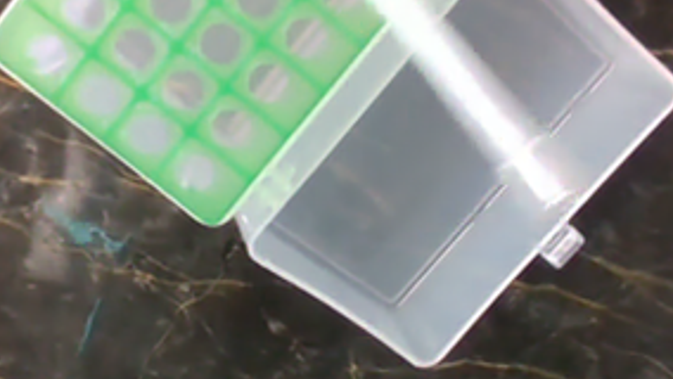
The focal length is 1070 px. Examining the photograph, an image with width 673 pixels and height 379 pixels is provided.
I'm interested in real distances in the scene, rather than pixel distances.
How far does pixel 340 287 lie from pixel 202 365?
0.394ft

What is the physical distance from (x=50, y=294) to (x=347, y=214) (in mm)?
132

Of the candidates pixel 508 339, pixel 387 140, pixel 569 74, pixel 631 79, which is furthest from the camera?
pixel 508 339

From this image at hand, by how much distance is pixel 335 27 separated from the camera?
302 millimetres

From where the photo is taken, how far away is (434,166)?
44.2 cm

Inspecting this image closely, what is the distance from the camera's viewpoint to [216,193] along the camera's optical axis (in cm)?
31.1

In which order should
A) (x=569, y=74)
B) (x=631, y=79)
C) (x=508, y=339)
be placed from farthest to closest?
(x=508, y=339) > (x=569, y=74) > (x=631, y=79)

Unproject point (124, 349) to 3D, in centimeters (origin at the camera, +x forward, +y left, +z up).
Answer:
(46.1, 9.3, -7.0)

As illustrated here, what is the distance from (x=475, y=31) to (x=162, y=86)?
142mm

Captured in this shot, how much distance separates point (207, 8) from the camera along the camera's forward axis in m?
0.30

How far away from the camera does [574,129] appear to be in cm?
38.7

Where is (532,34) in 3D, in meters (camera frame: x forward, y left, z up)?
(0.387, -0.069, 0.055)

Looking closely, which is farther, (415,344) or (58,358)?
(58,358)

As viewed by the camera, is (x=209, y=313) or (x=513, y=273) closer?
(x=513, y=273)

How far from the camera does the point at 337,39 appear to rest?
0.30m

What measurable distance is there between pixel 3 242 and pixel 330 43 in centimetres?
21.1

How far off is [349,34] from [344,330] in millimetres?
193

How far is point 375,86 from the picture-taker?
30.7cm

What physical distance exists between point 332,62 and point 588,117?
12.1 centimetres

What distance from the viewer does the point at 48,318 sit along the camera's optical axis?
0.46m

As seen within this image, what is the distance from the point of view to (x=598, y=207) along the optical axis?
0.46 metres

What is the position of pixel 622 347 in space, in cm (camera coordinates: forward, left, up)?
(47.3, -12.5, -6.9)
